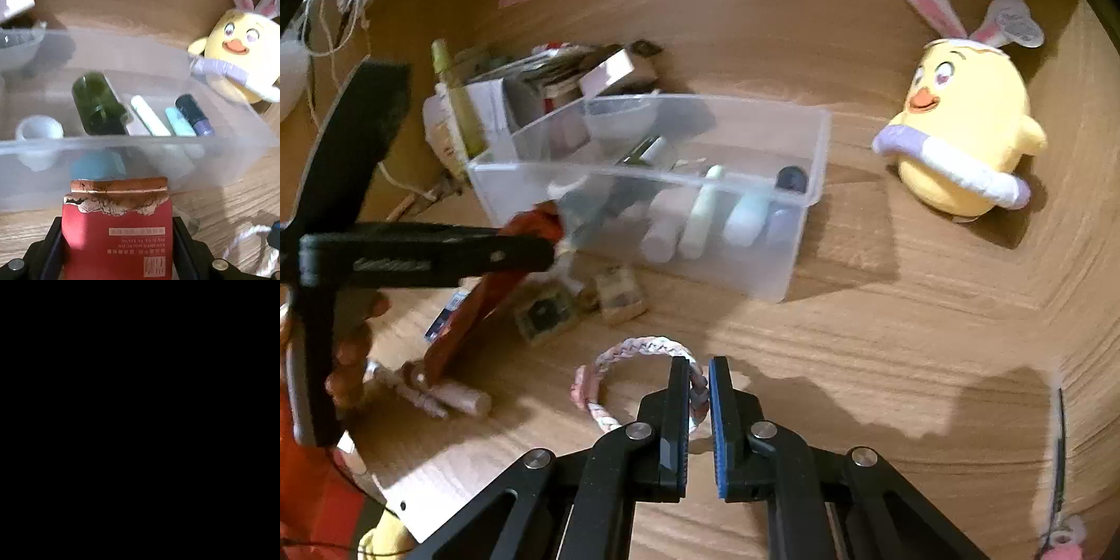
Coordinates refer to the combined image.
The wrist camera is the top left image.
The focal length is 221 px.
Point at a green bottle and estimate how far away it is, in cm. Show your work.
Position in the image: (99, 105)
Edge pixels: (79, 116), (116, 98)
Apparent size = √((116 - 79)² + (116 - 98)²) = 41 px
Actual size ≈ 3.4 cm
Distance from the camera = focal length × actual size / apparent size = 221 × 3.4 / 41 = 18.3 cm
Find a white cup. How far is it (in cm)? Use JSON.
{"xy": [39, 130], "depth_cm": 16.8}
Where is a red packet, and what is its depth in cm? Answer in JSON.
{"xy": [119, 279], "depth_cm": 9.6}
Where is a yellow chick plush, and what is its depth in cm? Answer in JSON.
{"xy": [244, 53], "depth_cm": 27.4}
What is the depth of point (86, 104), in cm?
18.2
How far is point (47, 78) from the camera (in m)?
0.228
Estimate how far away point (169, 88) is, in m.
0.290
